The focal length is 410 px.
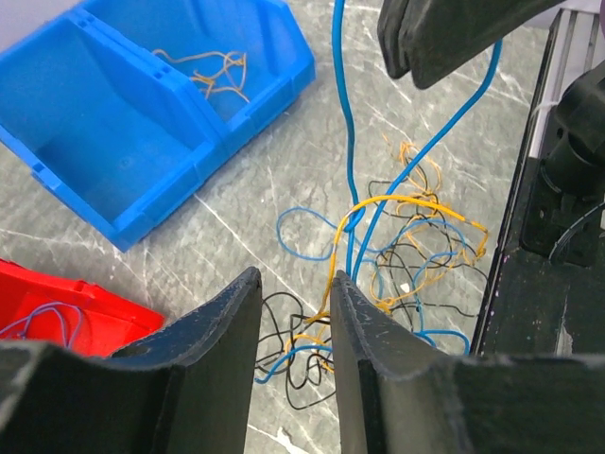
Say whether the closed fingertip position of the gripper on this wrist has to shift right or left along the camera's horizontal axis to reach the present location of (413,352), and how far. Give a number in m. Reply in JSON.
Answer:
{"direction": "right", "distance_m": 0.023}

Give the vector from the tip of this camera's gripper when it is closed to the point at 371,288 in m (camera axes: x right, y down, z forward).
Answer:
(0.071, 0.042, 0.253)

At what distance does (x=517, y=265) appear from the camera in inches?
15.68

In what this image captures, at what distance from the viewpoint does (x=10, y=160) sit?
523 mm

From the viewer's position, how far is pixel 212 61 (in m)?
0.566

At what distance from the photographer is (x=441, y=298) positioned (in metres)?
0.392

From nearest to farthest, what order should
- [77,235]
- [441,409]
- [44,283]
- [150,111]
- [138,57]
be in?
[441,409], [44,283], [138,57], [77,235], [150,111]

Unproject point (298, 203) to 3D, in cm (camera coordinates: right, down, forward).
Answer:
(-0.4, -2.6, 45.5)

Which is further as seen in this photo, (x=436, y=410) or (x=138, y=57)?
(x=138, y=57)

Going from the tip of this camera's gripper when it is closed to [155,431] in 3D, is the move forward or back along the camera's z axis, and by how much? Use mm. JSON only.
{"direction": "back", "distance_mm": 93}

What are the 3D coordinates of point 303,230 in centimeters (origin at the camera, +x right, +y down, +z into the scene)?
(0.2, 0.4, 43.9)

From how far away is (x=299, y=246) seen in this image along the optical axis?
16.96 inches

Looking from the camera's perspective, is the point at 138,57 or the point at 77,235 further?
the point at 77,235

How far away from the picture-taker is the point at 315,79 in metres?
0.540

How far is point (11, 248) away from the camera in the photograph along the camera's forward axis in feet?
1.518

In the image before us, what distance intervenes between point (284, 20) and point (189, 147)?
0.595 feet

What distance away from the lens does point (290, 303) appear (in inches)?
15.89

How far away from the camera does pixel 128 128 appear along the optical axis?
0.526 m

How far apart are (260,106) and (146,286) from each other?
229 millimetres

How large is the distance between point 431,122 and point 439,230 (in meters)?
0.147

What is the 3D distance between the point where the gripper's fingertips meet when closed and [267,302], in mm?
265

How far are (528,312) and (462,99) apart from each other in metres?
0.271

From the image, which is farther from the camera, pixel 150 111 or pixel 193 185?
pixel 150 111

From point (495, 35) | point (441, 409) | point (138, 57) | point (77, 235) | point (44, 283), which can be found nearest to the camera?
point (441, 409)

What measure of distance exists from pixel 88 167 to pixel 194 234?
0.171 metres

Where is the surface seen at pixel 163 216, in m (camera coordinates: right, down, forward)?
(-0.146, -0.011, 0.431)

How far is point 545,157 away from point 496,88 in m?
0.116
